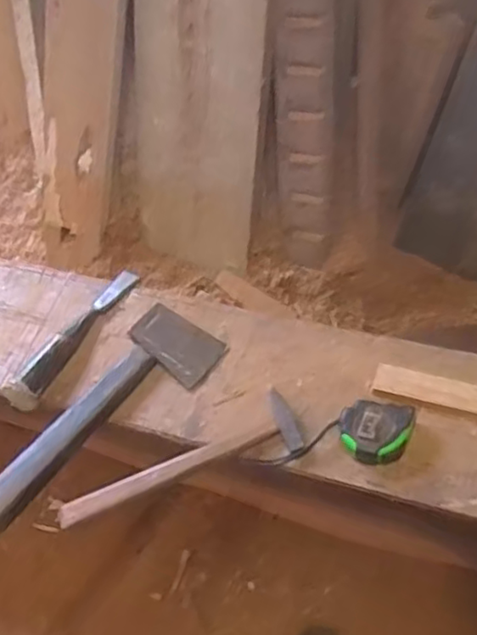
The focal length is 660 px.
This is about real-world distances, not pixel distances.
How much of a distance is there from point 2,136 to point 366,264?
0.944 m

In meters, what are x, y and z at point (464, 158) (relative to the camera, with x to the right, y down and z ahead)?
(0.446, -0.314, 1.282)

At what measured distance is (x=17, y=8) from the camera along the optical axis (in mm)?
1395

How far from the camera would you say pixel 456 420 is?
755mm

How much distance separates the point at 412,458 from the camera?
2.409 feet

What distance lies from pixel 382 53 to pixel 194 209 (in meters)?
0.501

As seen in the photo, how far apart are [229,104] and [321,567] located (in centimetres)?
93.0

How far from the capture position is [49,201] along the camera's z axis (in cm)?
149.5

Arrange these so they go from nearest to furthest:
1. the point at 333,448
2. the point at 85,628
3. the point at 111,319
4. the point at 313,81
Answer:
the point at 333,448 → the point at 111,319 → the point at 313,81 → the point at 85,628

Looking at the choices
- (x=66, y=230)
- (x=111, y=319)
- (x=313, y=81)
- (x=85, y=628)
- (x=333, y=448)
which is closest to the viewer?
(x=333, y=448)

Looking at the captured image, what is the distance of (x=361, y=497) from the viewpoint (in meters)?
1.341

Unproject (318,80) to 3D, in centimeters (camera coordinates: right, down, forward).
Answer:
(14.7, -43.1, 120.2)

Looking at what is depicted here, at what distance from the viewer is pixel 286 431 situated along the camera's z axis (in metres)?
0.761

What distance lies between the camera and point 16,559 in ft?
4.691

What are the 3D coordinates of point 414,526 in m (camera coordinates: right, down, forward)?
(0.350, 0.414, 1.290)

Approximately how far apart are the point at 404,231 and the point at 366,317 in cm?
25.3

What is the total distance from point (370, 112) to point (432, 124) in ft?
0.436

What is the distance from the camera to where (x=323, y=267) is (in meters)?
1.352

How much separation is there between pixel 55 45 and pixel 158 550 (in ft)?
3.392

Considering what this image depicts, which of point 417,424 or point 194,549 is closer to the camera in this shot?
point 417,424

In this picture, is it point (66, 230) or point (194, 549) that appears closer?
point (194, 549)

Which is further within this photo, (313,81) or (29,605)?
(29,605)

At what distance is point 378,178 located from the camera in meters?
1.457
